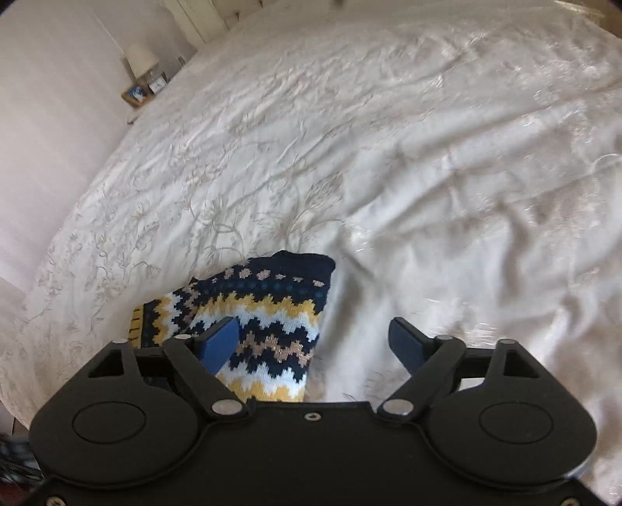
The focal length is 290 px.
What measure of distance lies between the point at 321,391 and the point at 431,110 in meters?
0.36

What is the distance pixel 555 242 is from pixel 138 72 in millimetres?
2167

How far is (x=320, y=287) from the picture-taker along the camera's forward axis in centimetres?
23.7

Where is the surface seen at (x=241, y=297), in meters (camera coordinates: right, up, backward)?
(-0.062, -0.038, -0.242)

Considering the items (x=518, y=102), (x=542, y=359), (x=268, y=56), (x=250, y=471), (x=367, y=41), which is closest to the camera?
(x=250, y=471)

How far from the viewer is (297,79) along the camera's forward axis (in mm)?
544

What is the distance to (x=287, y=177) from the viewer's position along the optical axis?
0.37m

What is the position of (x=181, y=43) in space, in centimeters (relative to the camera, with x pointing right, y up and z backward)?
(-87.3, 137.9, -137.9)

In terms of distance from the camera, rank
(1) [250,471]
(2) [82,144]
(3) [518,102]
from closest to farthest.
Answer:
(1) [250,471] → (3) [518,102] → (2) [82,144]

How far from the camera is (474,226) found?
0.23 meters

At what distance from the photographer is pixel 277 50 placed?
76.3 cm

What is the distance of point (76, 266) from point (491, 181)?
2.569ft

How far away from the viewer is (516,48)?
0.35m

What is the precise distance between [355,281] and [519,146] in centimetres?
23.1

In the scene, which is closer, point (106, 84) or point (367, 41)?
point (367, 41)

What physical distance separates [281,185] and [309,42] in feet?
2.09

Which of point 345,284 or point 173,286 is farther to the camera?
point 173,286

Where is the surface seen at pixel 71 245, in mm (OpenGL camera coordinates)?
(-640, 22, -566)

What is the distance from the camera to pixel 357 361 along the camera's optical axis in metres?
0.21

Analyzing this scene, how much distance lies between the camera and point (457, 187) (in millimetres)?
260

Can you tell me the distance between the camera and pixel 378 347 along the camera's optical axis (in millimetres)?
213

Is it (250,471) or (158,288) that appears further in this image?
(158,288)

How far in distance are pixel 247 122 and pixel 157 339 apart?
427 millimetres
